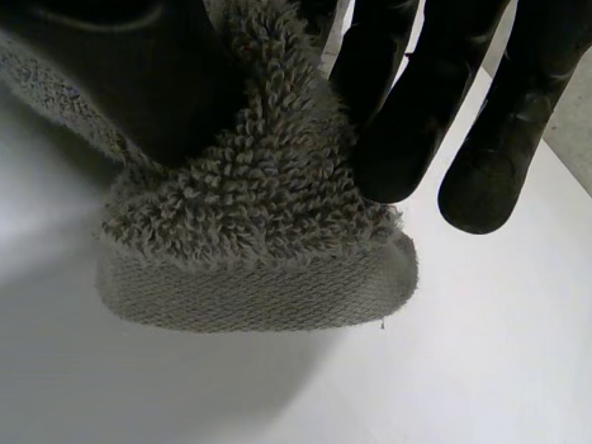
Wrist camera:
Weighing the white table at pixel (x=488, y=439) against pixel (x=81, y=414) for camera distance, the nearer is pixel (x=81, y=414).
The range from the camera to pixel (x=558, y=265) is 402 mm.
A string stretched from pixel (x=558, y=265) to the white table at pixel (x=488, y=439) would measure 219 mm.
In camera coordinates, pixel (x=563, y=391) has a depth of 303 mm.
Pixel (x=12, y=423) sits 130 mm from the camera.
The camera is separated from pixel (x=199, y=420) by 158 mm.
Measured from the camera, pixel (x=3, y=260) is 149 mm away.
